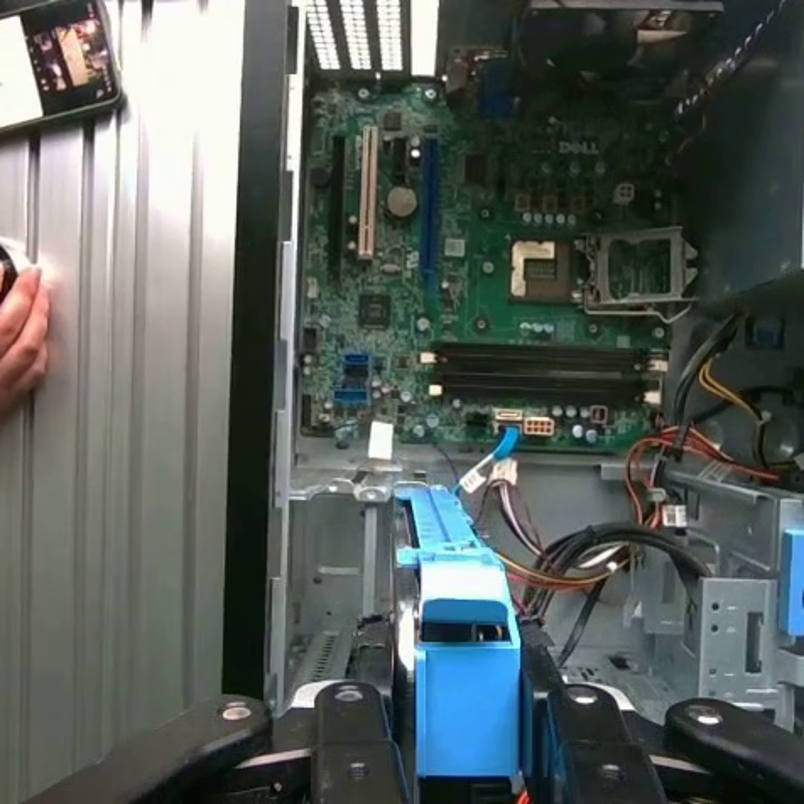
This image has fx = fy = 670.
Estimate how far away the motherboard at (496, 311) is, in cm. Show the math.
Physical span ≈ 22.4 cm
Opposite edges: (493, 440), (501, 105)
Span in pixels = √((501 − 493)² + (440 − 105)²) = 335 px
Distance from the camera = focal length × physical span / span in pixels = 670 × 22.4 / 335 = 44.8 cm
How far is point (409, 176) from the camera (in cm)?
44.9
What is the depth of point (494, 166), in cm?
45.0
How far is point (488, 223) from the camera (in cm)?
45.0
